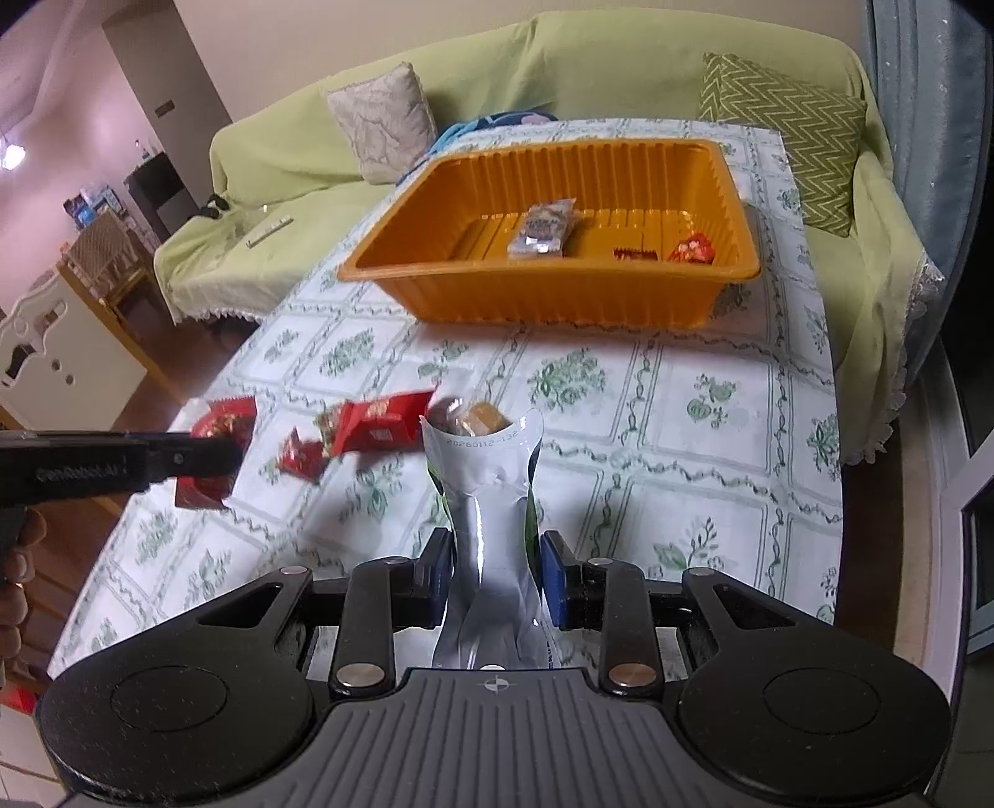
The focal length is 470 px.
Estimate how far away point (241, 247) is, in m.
1.628
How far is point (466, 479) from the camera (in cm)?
14.1
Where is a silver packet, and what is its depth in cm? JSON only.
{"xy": [495, 624], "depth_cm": 11.9}
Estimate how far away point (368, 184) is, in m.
1.551
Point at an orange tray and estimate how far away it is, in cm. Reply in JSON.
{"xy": [436, 250], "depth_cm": 38.7}
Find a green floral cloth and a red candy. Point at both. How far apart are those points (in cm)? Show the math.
Green floral cloth: at (688, 450), depth ≈ 23.1 cm
Red candy: at (381, 424), depth ≈ 26.2 cm
Gap across the image ≈ 16.8 cm
Depth gap = 26.2 − 23.1 = 3.1 cm
Straight-line distance = √(gap across the image² + depth gap²) = √(16.8² + 3.1²) = 17.1 cm
